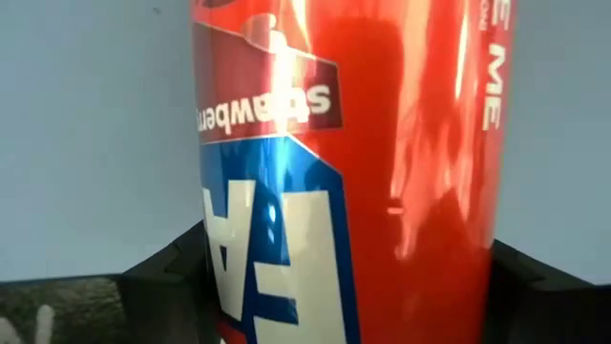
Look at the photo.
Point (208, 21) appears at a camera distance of 6.1 cm.
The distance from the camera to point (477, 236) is 6.2 cm.
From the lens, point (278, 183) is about 5.7 cm away.
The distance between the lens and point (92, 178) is 12.2 cm.
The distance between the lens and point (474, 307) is 6.4 cm.
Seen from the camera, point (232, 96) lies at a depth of 5.9 cm.
